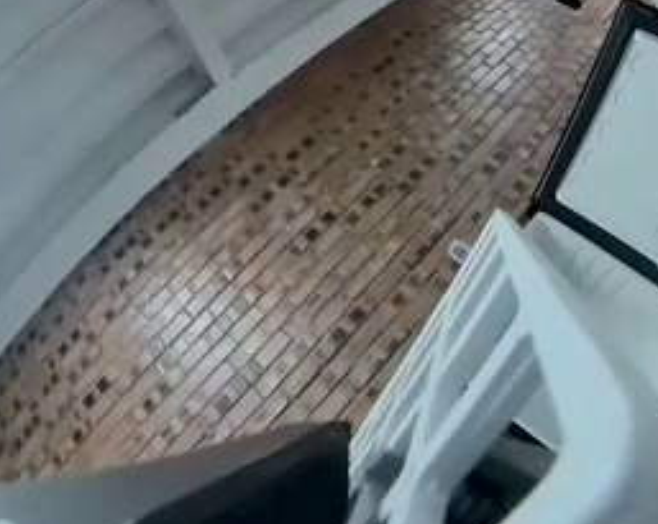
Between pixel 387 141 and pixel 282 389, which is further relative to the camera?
pixel 387 141

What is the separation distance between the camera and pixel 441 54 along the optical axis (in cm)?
147.3

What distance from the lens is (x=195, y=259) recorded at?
4.319 feet

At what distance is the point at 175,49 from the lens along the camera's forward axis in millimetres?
1642

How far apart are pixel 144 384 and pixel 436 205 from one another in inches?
42.78

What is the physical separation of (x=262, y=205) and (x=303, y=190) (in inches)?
6.01

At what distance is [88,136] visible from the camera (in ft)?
5.258

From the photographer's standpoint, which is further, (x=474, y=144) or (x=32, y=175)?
(x=32, y=175)

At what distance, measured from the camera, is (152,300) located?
50.83 inches

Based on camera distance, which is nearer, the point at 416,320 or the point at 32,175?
the point at 416,320

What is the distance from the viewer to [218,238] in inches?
52.38

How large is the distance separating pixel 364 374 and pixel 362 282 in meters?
0.270

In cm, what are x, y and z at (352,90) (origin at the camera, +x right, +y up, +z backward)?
(8.2, 70.1, -149.1)

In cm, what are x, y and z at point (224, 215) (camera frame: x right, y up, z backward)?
(-37.5, 16.1, -136.5)

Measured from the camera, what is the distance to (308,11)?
1962 millimetres

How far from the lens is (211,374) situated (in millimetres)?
1132

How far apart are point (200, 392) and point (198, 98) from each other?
4.681 feet

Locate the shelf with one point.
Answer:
[556,405]
